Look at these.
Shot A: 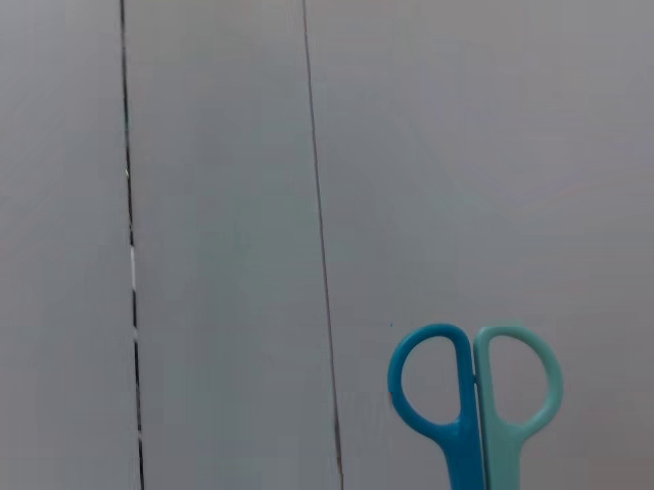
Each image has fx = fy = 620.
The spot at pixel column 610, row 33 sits 370 mm from the camera.
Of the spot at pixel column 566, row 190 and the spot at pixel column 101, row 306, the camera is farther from the spot at pixel column 101, row 306.
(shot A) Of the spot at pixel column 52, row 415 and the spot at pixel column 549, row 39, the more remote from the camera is the spot at pixel column 52, row 415.
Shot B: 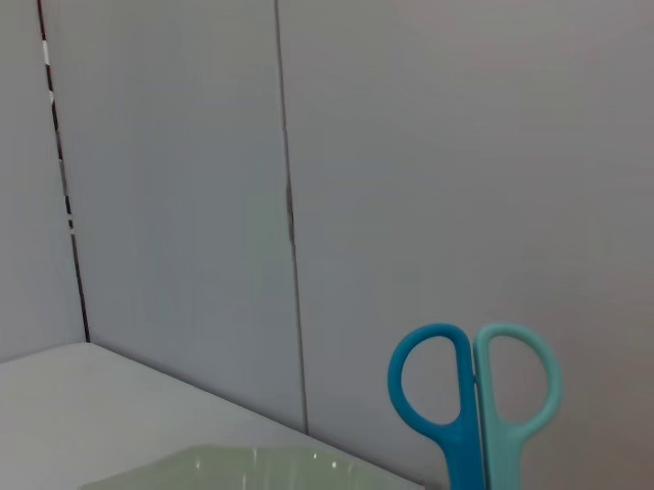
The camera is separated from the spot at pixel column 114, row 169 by 644 mm.
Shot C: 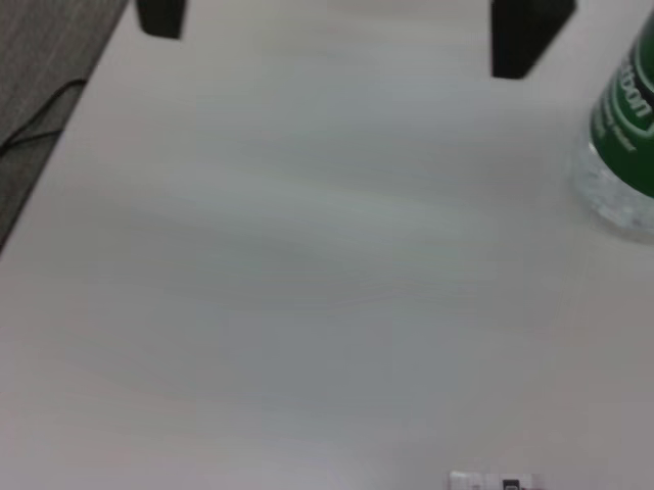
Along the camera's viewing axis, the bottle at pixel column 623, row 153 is 207 mm out.
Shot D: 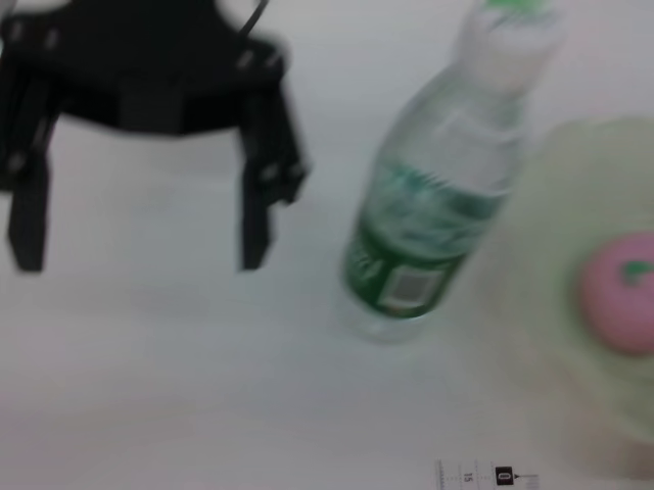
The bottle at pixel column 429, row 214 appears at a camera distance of 252 mm.
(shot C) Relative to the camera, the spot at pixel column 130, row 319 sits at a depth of 216 mm.
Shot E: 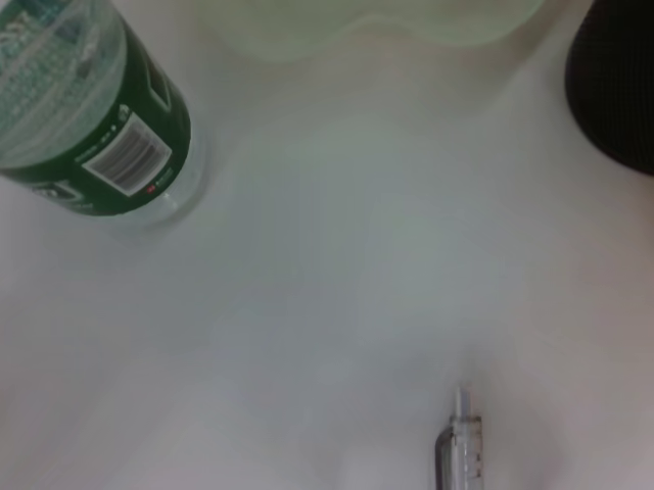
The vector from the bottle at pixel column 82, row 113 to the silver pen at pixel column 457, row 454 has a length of 156 mm.
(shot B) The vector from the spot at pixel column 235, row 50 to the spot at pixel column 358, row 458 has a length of 323 mm.
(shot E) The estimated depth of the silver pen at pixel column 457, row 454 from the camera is 209 mm.
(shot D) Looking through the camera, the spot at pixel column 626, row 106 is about 481 mm away.
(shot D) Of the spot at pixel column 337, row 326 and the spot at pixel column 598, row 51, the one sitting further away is the spot at pixel column 598, row 51.
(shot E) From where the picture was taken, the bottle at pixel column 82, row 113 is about 159 mm away.
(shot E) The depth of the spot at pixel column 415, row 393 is 217 mm.
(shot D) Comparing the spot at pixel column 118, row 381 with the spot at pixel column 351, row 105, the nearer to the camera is the spot at pixel column 118, row 381.
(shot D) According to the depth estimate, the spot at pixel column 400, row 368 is 327 mm from the camera.
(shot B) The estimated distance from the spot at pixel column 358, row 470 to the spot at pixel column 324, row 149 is 210 mm.
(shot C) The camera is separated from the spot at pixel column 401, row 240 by 234 mm.
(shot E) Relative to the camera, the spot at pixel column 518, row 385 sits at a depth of 215 mm.
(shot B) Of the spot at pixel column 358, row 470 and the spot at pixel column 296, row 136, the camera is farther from the spot at pixel column 296, row 136.
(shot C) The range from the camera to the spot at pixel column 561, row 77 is 275 mm.
